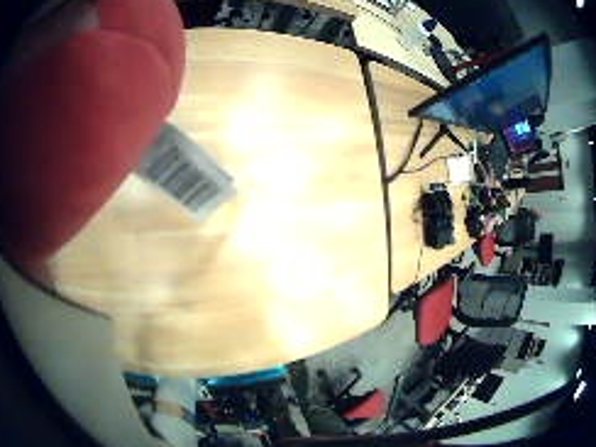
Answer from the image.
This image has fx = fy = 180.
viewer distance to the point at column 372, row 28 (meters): 0.395
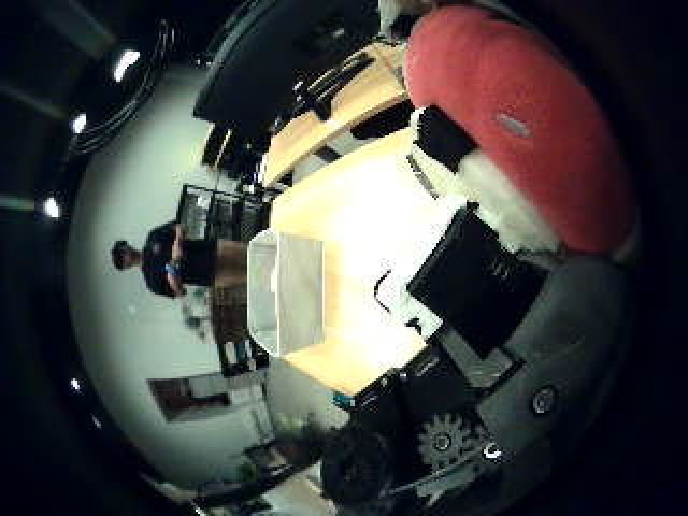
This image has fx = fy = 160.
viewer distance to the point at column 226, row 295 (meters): 1.830
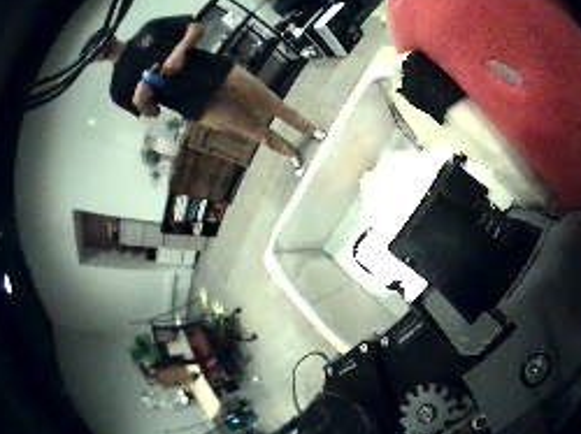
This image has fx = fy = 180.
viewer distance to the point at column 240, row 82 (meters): 0.814
